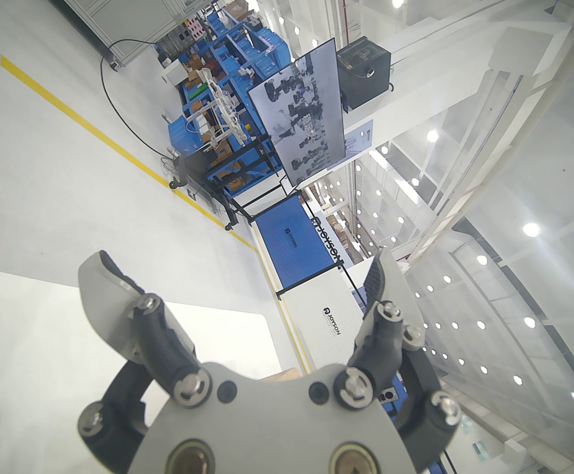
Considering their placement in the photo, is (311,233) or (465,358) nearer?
(311,233)

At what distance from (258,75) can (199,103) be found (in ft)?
3.418

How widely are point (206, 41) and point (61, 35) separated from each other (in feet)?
9.678

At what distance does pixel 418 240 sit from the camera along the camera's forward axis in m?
5.929

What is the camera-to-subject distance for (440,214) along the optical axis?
487.4 cm

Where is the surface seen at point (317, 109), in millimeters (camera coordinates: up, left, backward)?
(1233, -403, -1989)

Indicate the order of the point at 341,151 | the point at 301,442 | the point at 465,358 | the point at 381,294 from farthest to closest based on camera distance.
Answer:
the point at 465,358
the point at 341,151
the point at 381,294
the point at 301,442

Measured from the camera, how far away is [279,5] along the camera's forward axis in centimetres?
463.2

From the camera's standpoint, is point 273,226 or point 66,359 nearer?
point 66,359

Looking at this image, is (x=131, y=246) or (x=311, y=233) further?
(x=311, y=233)

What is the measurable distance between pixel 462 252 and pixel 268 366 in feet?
21.838

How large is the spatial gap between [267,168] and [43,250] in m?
2.670

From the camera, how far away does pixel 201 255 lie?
6.252 ft

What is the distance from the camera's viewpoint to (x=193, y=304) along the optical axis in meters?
1.500

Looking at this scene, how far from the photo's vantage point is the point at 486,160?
3688 millimetres

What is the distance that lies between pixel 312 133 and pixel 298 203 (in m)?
1.614

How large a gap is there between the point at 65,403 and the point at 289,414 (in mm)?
308

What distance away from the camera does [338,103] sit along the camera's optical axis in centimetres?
200.5

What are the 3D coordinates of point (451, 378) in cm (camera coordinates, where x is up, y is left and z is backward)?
(-401.8, -519.4, -587.9)

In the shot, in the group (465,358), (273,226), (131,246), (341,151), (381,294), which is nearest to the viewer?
(381,294)

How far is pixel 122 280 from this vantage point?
0.084 metres

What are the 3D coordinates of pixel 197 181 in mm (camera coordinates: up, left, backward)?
(675, 867, -2418)

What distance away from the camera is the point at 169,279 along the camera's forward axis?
1.395m
